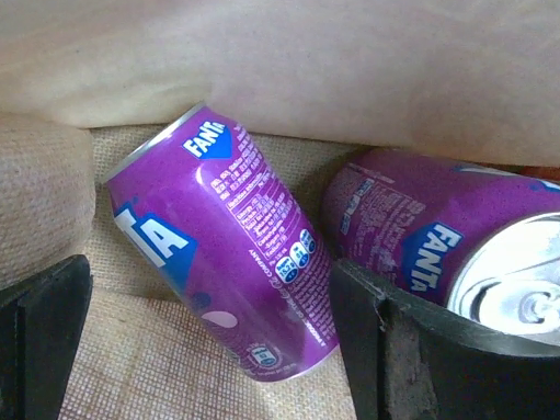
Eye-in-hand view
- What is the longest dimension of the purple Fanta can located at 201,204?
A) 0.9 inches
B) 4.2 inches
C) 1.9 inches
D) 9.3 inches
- B
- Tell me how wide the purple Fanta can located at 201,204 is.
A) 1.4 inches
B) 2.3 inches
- B
